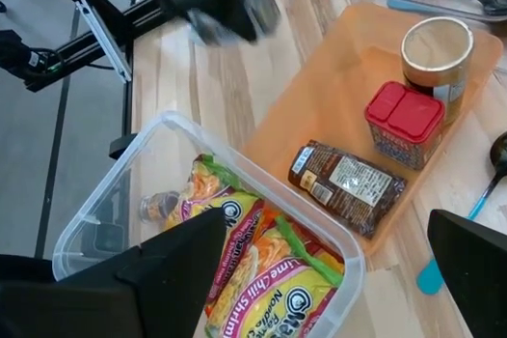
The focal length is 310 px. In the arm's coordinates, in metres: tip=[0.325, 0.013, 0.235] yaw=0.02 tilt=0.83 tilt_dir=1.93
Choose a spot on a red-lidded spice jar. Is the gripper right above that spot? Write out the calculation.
Red-lidded spice jar: at (403, 123)
Going straight down, the gripper lands at: (391, 275)
Gap right in the image ≈ 0.033 m
Gap up in the image ≈ 0.126 m
Image right, in the arm's axes = (cos(yaw), sin(yaw)) = (cos(0.02), sin(0.02)) = (1.000, 0.020)
Image up, in the arm's axes = (-sin(yaw), cos(yaw)) = (-0.020, 1.000)
Move = gap right · image right + gap up · image up = 0.033 · (1.000, 0.020) + 0.126 · (-0.020, 1.000) = (0.030, 0.127) m
New position = tip + move = (0.325, 0.013) + (0.030, 0.127) = (0.355, 0.140) m
Length of the move = √(0.030² + 0.127²) = 0.130 m
Lined up (within 0.02 m)? 0.130 ≥ 0.02, so no
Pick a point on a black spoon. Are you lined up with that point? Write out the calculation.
Black spoon: at (505, 154)
Going straight down, the gripper lands at: (391, 275)
Gap right in the image ≈ 0.126 m
Gap up in the image ≈ 0.111 m
Image right, in the arm's axes = (cos(yaw), sin(yaw)) = (cos(0.02), sin(0.02)) = (1.000, 0.020)
Image up, in the arm's axes = (-sin(yaw), cos(yaw)) = (-0.020, 1.000)
Move = gap right · image right + gap up · image up = 0.126 · (1.000, 0.020) + 0.111 · (-0.020, 1.000) = (0.124, 0.114) m
New position = tip + move = (0.325, 0.013) + (0.124, 0.114) = (0.449, 0.127) m
Length of the move = √(0.124² + 0.114²) = 0.168 m
Lined up (within 0.02 m)? 0.168 ≥ 0.02, so no
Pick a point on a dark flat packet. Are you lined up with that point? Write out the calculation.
Dark flat packet: at (349, 183)
Going straight down, the gripper lands at: (391, 275)
Gap right in the image ≈ -0.035 m
Gap up in the image ≈ 0.102 m
Image right, in the arm's axes = (cos(yaw), sin(yaw)) = (cos(0.02), sin(0.02)) = (1.000, 0.020)
Image up, in the arm's axes = (-sin(yaw), cos(yaw)) = (-0.020, 1.000)
Move = gap right · image right + gap up · image up = -0.035 · (1.000, 0.020) + 0.102 · (-0.020, 1.000) = (-0.037, 0.101) m
New position = tip + move = (0.325, 0.013) + (-0.037, 0.101) = (0.288, 0.114) m
Length of the move = √((-0.037)² + 0.101²) = 0.108 m
Lined up (within 0.02 m)? 0.108 ≥ 0.02, so no
